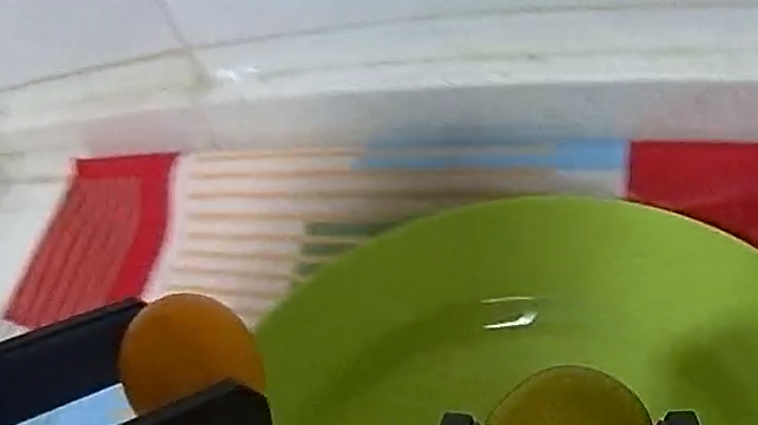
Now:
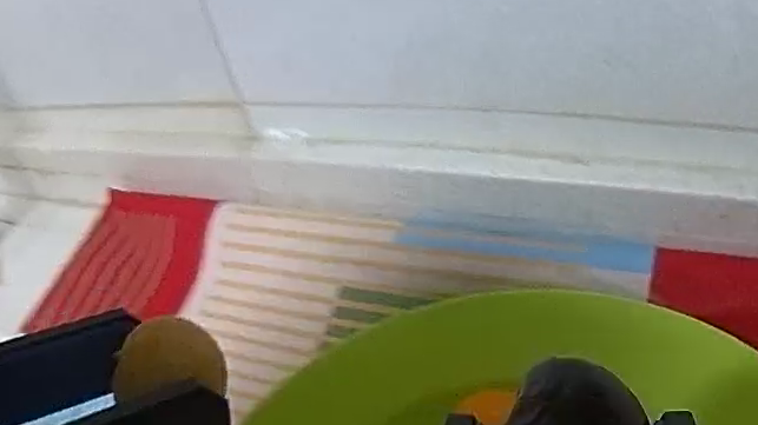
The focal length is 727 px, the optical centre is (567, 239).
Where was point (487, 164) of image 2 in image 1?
[442, 74]
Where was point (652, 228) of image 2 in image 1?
[623, 121]
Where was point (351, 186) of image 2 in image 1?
[308, 117]
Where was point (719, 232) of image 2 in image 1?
[696, 119]
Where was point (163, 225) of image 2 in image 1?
[128, 187]
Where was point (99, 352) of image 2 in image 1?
moved
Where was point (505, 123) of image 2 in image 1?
[456, 28]
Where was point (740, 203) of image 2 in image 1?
[715, 85]
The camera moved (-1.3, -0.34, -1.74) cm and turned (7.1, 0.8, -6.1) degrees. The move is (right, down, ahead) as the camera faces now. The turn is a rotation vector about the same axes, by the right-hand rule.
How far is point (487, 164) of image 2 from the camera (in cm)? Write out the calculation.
In image 1: (442, 74)
Lens distortion: small
Corrected for the turn = (442, 74) rotated by (-7.1, -0.8, 6.1) degrees = (447, 154)
Shift in x = 447 − 487 = -40 px
Pixels from centre = 447 − 567 = -120 px
Depth = (focal length × move right − pixels from centre × move ahead) / shift = (727 × (-1.3) − (-120) × (-1.74)) / (-40) = (-945.1 − 208.8) / (-40) = -1153.9 / (-40) = 28.8 cm
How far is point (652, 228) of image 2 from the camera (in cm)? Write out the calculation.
In image 1: (623, 121)
Lens distortion: small
Corrected for the turn = (623, 121) rotated by (-7.1, -0.8, 6.1) degrees = (620, 218)
Shift in x = 620 − 652 = -32 px
Pixels from centre = 620 − 567 = 53 px
Depth = (focal length × move right − pixels from centre × move ahead) / shift = (727 × (-1.3) − 53 × (-1.74)) / (-32) = (-945.1 − (-92.22)) / (-32) = -852.88 / (-32) = 26.7 cm
